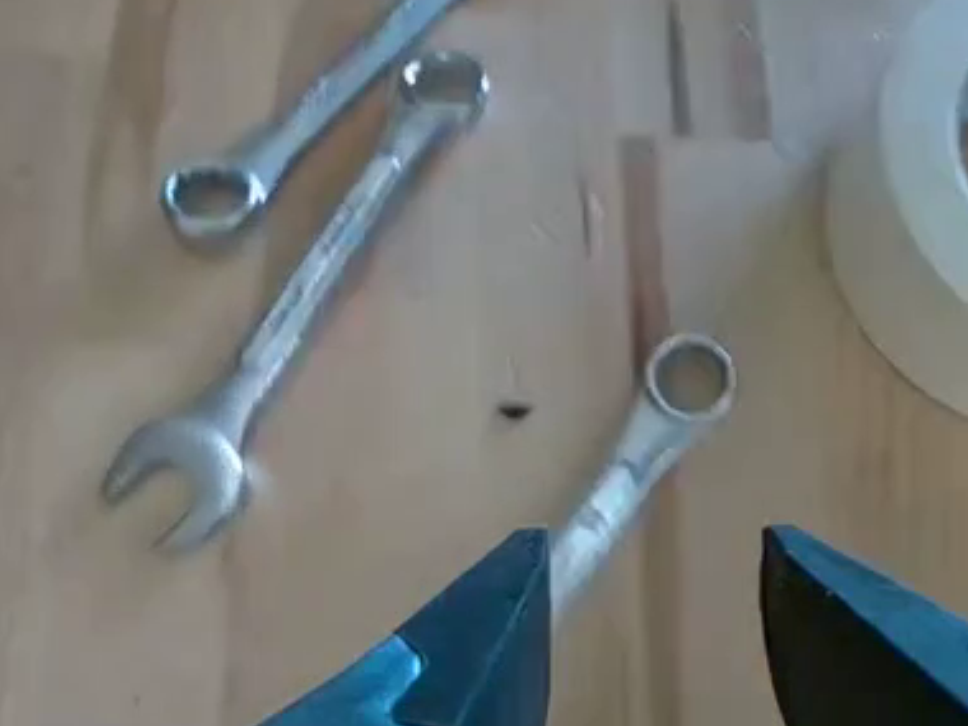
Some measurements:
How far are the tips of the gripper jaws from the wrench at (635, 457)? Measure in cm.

7.9 centimetres.

